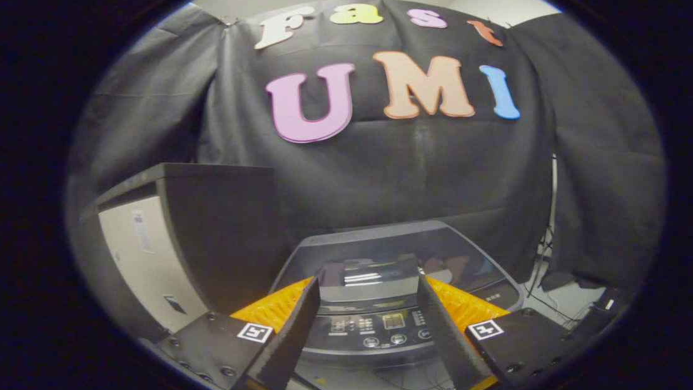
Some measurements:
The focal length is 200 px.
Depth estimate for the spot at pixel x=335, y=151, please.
~52.8 cm
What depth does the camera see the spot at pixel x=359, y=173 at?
~53.3 cm
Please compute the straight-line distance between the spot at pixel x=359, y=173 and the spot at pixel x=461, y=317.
~48.0 cm
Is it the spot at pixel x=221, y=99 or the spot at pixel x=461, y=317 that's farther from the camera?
the spot at pixel x=221, y=99
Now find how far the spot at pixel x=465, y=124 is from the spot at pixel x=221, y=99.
~77.8 cm
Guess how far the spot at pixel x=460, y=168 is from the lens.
~51.7 cm
